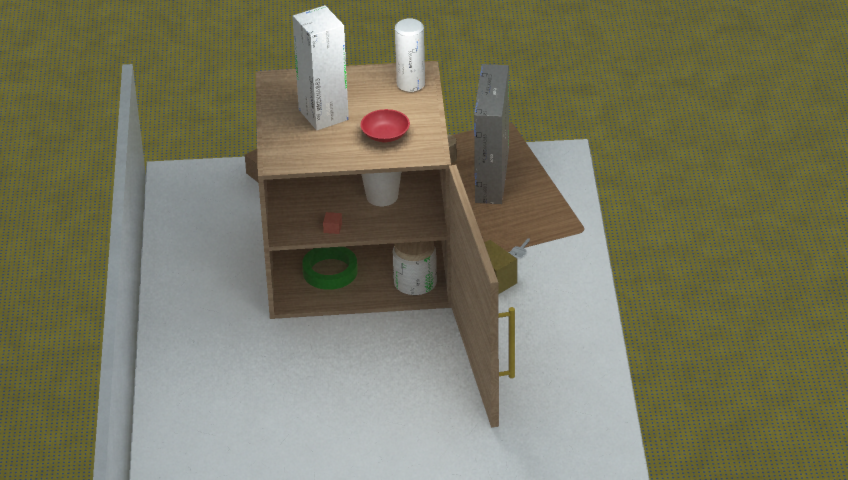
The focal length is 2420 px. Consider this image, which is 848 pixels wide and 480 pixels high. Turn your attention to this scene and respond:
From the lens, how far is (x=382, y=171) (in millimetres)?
4316

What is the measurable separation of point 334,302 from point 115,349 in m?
0.540

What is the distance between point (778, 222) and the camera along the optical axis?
6.100m

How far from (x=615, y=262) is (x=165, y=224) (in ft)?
5.217

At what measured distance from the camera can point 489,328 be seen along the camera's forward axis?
4138 mm

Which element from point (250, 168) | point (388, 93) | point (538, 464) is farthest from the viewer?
point (250, 168)

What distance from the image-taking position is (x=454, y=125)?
6.445m

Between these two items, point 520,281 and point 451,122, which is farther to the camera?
point 451,122

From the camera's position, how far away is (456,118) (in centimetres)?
646.9

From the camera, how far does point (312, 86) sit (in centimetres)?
434.6

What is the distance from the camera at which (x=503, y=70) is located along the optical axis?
474.5cm

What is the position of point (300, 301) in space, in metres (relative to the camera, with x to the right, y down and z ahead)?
(-0.231, 0.115, 4.540)

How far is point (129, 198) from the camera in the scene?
4547 mm

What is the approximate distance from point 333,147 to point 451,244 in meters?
0.280

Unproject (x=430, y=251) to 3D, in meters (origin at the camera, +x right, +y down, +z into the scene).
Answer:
(0.012, 0.021, 4.495)

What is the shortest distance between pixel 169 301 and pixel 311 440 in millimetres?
474

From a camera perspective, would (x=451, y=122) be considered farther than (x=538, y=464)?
Yes
